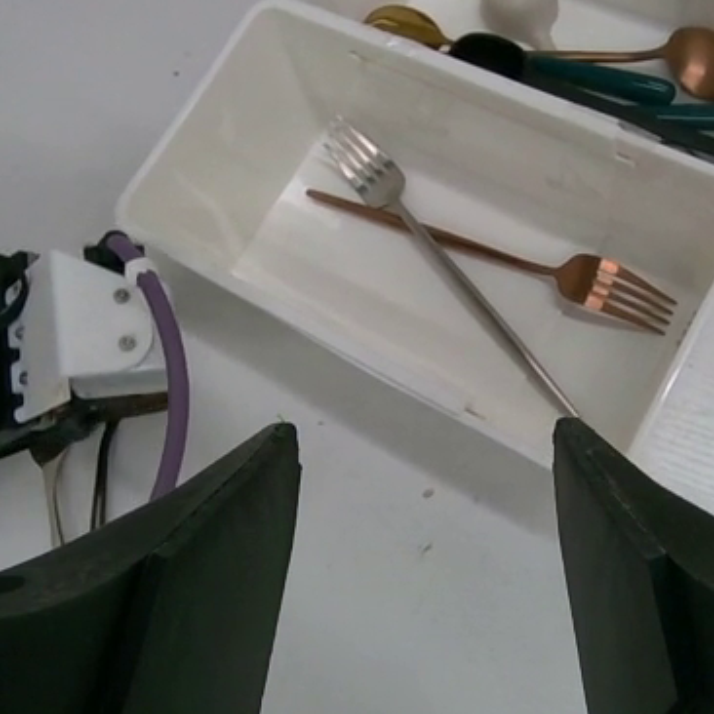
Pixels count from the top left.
To crop this photo so the copper fork at pixel (613, 285) stays in but the silver fork at pixel (410, 225) is cut off, which side should I trim from, right or left? left
Gripper's leading side when heading for the copper fork at pixel (613, 285), camera view: left or right? right
